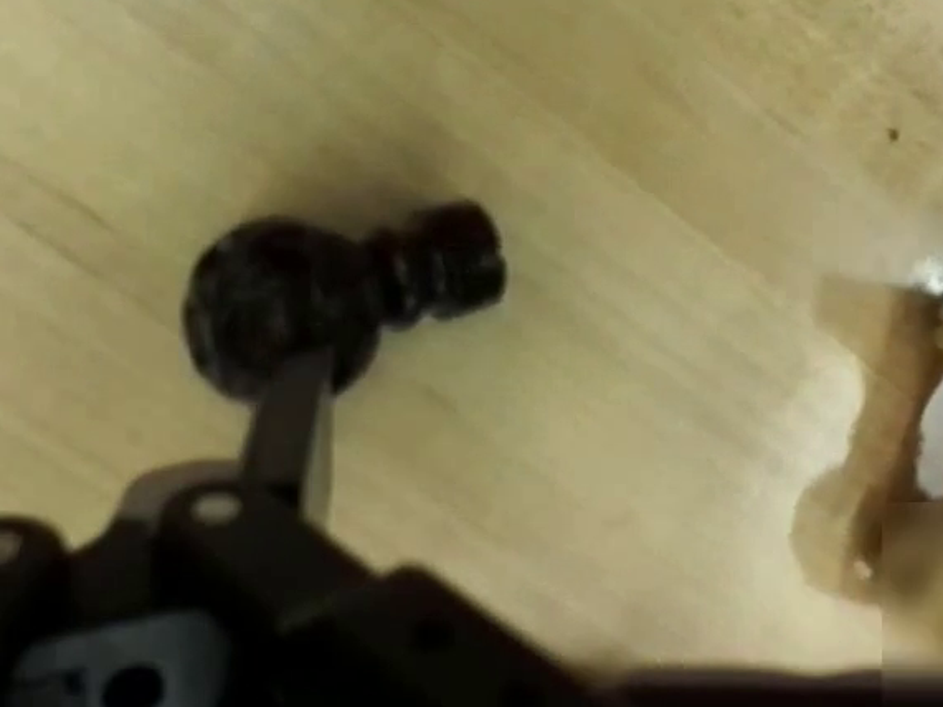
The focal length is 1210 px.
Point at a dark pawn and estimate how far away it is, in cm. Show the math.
Position in the image: (299, 289)
Opposite edges: (184, 318), (504, 279)
Size in pixels = sqrt((504 - 184)^2 + (318 - 279)^2) = 322 px
Real size: about 4.5 cm
Distance = focal length * real size / size in pixels = 1210 * 4.5 / 322 = 16.9 cm
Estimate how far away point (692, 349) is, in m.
0.200
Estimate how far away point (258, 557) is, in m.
0.107
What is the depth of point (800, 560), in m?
0.209
